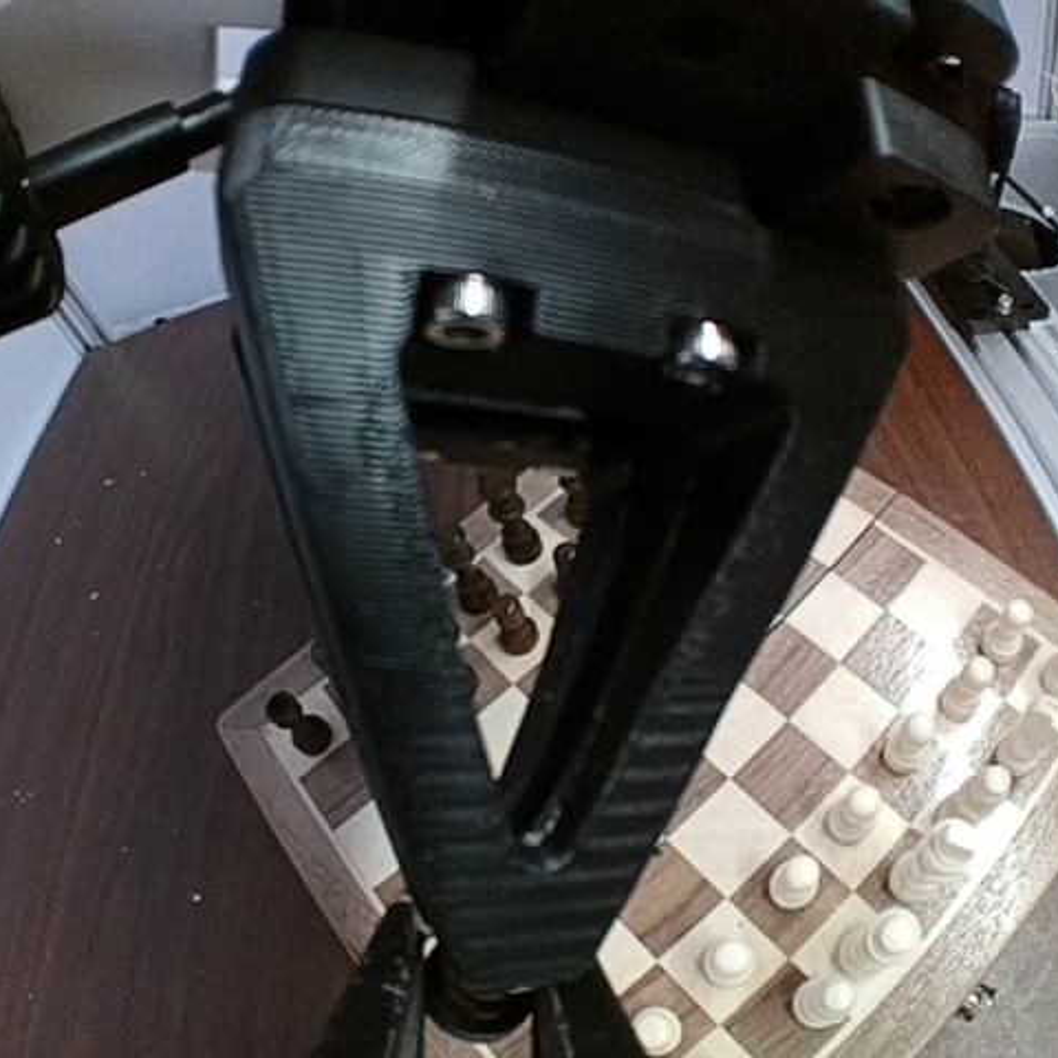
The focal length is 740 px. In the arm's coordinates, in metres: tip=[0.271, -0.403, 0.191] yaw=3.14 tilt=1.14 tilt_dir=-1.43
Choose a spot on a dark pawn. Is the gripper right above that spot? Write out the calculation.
Dark pawn: pixel (311, 737)
Spot straight below the gripper: (481, 934)
Error right in the picture ~ -0.116 m
Error up in the picture ~ 0.108 m
Picture right, in the arm's axes = (cos(yaw), sin(yaw)) = (cos(3.14), sin(3.14)) = (-1.000, 0.002)
Picture up, in the arm's axes = (-sin(yaw), cos(yaw)) = (-0.002, -1.000)
Move = error right * picture right + error up * picture up = -0.116 * (-1.000, 0.002) + 0.108 * (-0.002, -1.000) = (0.116, -0.108) m
New position = tip + move = (0.271, -0.403) + (0.116, -0.108) = (0.387, -0.511) m
Length of the move = sqrt(0.116**2 + (-0.108)**2) = 0.158 m
Lined up (within 0.02 m)? 0.158 >= 0.02, so no
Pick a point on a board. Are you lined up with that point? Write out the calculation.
Board: pixel (895, 600)
Spot straight below the gripper: (481, 934)
Error right in the picture ~ 0.122 m
Error up in the picture ~ 0.131 m
Picture right, in the arm's axes = (cos(yaw), sin(yaw)) = (cos(3.14), sin(3.14)) = (-1.000, 0.002)
Picture up, in the arm's axes = (-sin(yaw), cos(yaw)) = (-0.002, -1.000)
Move = error right * picture right + error up * picture up = 0.122 * (-1.000, 0.002) + 0.131 * (-0.002, -1.000) = (-0.122, -0.131) m
New position = tip + move = (0.271, -0.403) + (-0.122, -0.131) = (0.149, -0.534) m
Length of the move = sqrt((-0.122)**2 + (-0.131)**2) = 0.179 m
Lined up (within 0.02 m)? 0.179 >= 0.02, so no
